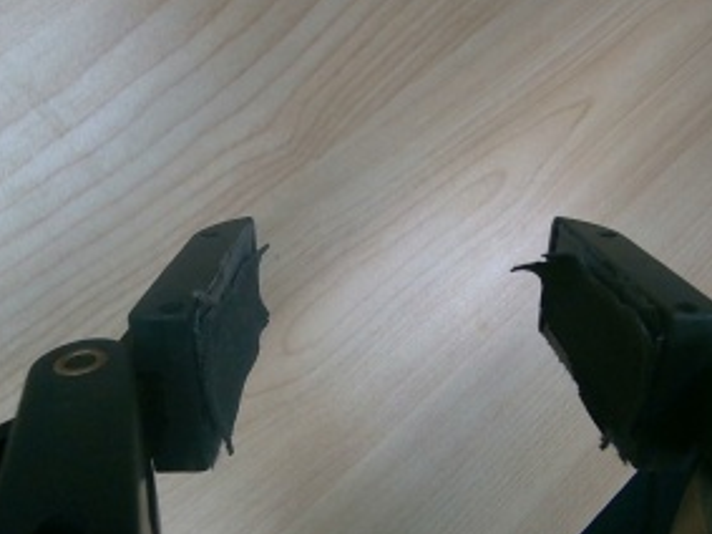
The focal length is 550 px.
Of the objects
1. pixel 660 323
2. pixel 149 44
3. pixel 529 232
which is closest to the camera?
pixel 660 323

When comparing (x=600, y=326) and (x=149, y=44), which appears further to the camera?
(x=149, y=44)

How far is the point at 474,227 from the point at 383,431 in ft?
0.267

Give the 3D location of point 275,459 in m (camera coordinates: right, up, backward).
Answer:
(-0.027, -0.065, -0.185)

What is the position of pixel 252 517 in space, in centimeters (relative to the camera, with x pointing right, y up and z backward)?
(-3.5, -8.4, -18.3)

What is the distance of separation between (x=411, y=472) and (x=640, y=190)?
14.4 cm

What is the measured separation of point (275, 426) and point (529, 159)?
13.6 cm

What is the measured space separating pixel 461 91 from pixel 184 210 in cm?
11.0

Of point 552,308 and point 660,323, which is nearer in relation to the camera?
point 660,323

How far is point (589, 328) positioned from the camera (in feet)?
0.300

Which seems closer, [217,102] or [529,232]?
[217,102]

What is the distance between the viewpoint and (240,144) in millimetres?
186

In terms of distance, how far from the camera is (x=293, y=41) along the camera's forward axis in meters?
0.191

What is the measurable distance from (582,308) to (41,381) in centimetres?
8.3

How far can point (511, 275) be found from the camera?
0.675 ft

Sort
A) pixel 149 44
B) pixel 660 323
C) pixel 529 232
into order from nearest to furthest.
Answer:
pixel 660 323, pixel 149 44, pixel 529 232

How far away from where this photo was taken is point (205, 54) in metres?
0.185

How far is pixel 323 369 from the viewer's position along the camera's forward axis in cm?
19.0

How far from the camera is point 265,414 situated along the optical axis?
18.5 centimetres

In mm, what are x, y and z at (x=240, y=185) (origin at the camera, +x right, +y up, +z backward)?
(-39, 28, -186)

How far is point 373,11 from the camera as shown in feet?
0.649

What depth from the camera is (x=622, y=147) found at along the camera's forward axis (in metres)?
0.218

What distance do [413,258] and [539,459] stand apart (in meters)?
0.091
